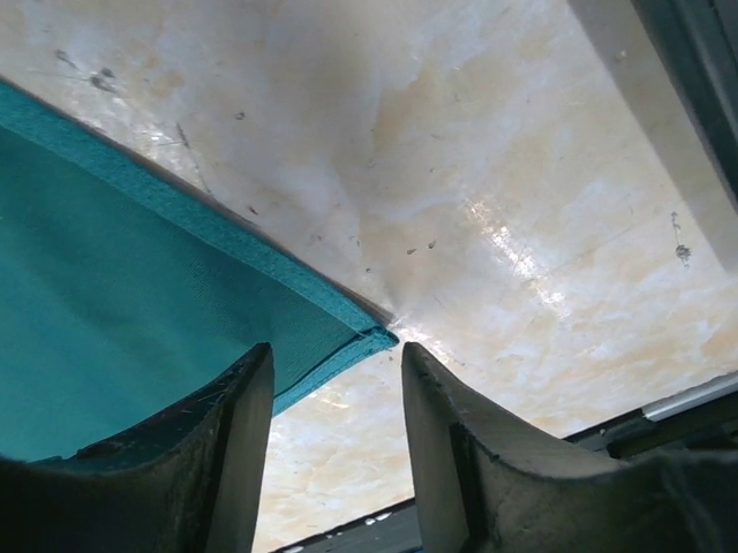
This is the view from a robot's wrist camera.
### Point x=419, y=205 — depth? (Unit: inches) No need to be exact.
about 5 inches

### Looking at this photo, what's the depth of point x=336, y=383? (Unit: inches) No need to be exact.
about 7 inches

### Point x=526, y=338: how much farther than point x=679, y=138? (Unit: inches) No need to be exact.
about 2 inches

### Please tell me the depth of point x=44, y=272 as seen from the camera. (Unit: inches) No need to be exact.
about 5 inches

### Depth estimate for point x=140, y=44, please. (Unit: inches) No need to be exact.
about 4 inches

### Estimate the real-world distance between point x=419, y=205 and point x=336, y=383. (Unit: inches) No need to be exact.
about 3 inches

